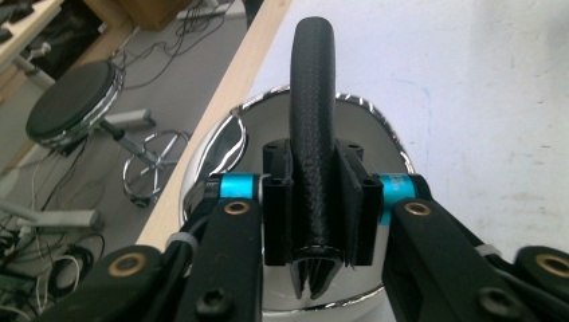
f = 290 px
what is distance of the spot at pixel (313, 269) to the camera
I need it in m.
0.093 metres
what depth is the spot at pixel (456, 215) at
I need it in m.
0.203 metres
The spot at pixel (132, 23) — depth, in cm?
240.1 centimetres
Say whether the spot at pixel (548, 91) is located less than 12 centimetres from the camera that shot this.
no
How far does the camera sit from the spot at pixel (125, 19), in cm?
234.9 centimetres
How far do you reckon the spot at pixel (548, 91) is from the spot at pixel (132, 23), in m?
2.843 metres
